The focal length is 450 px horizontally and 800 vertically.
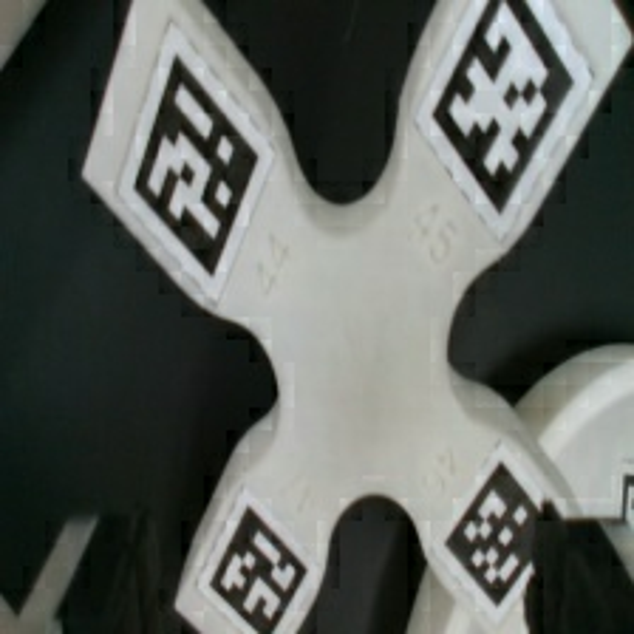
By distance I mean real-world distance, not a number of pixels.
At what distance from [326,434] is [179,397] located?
0.049m

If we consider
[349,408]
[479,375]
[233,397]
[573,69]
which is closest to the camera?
[573,69]

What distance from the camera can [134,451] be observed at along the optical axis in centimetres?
13.0

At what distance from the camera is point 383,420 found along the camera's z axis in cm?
10.8

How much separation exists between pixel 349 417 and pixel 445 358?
0.94 inches

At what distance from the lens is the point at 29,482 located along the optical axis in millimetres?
123

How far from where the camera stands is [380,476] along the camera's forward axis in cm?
11.2

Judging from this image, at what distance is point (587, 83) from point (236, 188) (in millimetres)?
71

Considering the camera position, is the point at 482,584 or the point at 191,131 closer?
the point at 191,131

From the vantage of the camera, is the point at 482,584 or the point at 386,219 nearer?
the point at 386,219

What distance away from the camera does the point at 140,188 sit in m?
0.096

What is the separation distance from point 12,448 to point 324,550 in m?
0.086

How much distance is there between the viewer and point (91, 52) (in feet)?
0.410

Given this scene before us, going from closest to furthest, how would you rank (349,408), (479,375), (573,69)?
1. (573,69)
2. (349,408)
3. (479,375)

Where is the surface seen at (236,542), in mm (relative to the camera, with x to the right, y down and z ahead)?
(-23, 34, 119)

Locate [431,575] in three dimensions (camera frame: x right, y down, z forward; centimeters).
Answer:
(3.6, 4.9, 14.8)

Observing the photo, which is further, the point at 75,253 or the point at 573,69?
the point at 75,253

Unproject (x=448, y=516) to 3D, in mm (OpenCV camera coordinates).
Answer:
(32, 29, 114)

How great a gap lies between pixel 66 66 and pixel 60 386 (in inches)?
1.96

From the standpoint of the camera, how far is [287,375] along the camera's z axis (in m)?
0.106

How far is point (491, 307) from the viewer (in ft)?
0.520

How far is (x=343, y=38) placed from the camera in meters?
0.143
